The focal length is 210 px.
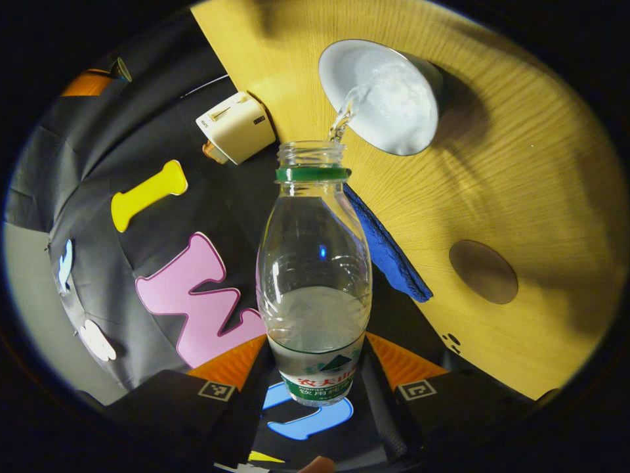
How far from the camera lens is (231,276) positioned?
44.7cm

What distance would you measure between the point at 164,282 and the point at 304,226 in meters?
0.548

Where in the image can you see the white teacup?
(382, 95)

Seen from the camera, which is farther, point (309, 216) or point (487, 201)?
point (487, 201)

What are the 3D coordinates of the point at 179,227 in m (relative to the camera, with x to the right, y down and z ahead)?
(-0.348, -0.028, 0.460)

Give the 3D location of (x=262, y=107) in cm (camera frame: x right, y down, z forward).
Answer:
(-11.9, -33.1, 38.0)

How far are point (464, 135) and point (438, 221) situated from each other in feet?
0.408

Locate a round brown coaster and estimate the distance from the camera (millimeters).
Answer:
(483, 271), 164 millimeters

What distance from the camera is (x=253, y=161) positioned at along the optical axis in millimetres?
501

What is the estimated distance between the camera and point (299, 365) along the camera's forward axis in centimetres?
9.6

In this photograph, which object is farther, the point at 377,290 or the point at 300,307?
the point at 377,290

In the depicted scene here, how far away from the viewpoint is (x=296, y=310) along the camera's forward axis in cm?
9.1

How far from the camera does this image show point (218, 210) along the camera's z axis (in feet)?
1.549

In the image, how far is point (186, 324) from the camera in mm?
421

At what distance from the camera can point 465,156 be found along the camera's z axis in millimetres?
112

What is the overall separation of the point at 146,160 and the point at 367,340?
78.0 centimetres

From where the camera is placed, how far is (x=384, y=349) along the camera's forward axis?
106 millimetres

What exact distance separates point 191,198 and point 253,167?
190 millimetres

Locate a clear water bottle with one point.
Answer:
(314, 263)

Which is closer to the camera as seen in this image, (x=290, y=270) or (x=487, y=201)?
(x=290, y=270)
